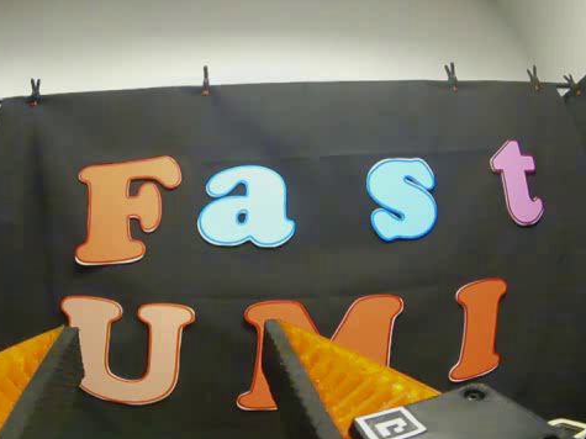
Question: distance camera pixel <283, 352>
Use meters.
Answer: about 0.138 m

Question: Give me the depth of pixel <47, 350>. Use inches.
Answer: about 4.6 in

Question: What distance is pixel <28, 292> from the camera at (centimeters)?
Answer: about 78.5 cm

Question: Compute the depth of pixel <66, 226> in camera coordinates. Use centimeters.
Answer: about 83.8 cm

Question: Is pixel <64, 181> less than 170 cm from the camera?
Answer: yes

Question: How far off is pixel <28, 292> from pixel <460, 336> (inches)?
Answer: about 39.9 in

